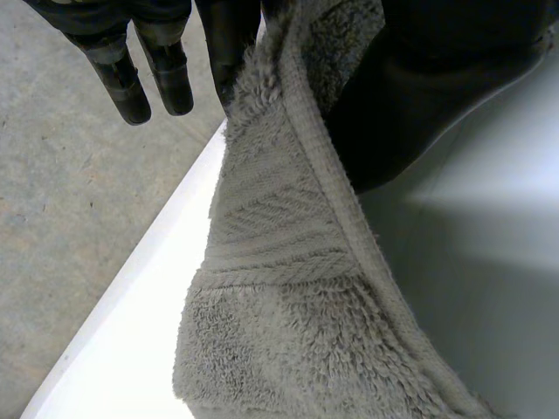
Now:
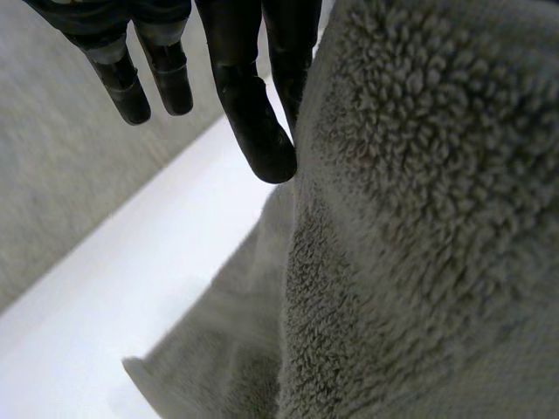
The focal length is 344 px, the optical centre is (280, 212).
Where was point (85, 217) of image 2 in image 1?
[141, 211]
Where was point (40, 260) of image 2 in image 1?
[111, 259]
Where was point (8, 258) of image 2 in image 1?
[82, 262]
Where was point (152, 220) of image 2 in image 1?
[194, 200]
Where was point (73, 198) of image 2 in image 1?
[126, 194]
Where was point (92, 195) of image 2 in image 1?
[142, 188]
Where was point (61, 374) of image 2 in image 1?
[117, 371]
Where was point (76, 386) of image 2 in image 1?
[125, 383]
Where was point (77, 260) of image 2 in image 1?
[139, 254]
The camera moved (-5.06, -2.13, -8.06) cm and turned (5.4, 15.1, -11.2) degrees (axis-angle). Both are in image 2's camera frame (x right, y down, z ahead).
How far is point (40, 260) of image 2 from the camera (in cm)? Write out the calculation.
In image 1: (111, 259)
Lens distortion: small
With the camera's turn undone = (111, 259) rotated by (-5.4, -15.1, 11.2) degrees = (-37, 254)
Disparity in x = -37 - 40 = -77 px
Pixels from centre = -37 - 280 = -317 px
Depth = (focal length · move right - pixels from centre · move ahead) / disparity = (344 · (-5.06) - (-317) · (-8.06)) / (-77) = (-1740.64 - 2555.02) / (-77) = -4295.66 / (-77) = 55.8 cm
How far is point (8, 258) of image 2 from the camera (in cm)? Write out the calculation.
In image 1: (82, 262)
Lens distortion: small
With the camera's turn undone = (82, 262) rotated by (-5.4, -15.1, 11.2) degrees = (-80, 251)
Disparity in x = -80 - 8 = -88 px
Pixels from centre = -80 - 280 = -360 px
Depth = (focal length · move right - pixels from centre · move ahead) / disparity = (344 · (-5.06) - (-360) · (-8.06)) / (-88) = (-1740.64 - 2901.6) / (-88) = -4642.24 / (-88) = 52.8 cm
